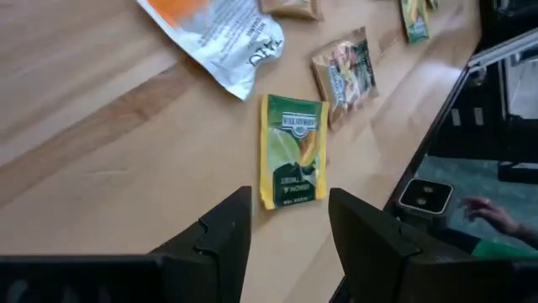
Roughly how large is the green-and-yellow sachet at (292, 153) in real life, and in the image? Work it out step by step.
Actual span ≈ 7.6 cm
Edges: (291, 204), (294, 98)
Apparent span = sqrt((294 - 291)^2 + (204 - 98)^2) = 106 px
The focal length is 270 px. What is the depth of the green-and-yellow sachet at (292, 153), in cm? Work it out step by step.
Depth = focal length * actual span / apparent span = 270 * 7.6 / 106 = 19.4 cm
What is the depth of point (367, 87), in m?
0.25
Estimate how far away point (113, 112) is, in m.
0.12
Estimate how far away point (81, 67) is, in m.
0.11
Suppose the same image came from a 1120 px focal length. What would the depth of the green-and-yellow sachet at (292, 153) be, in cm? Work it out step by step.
Depth = focal length * actual span / apparent span = 1120 * 7.6 / 106 = 80.3 cm
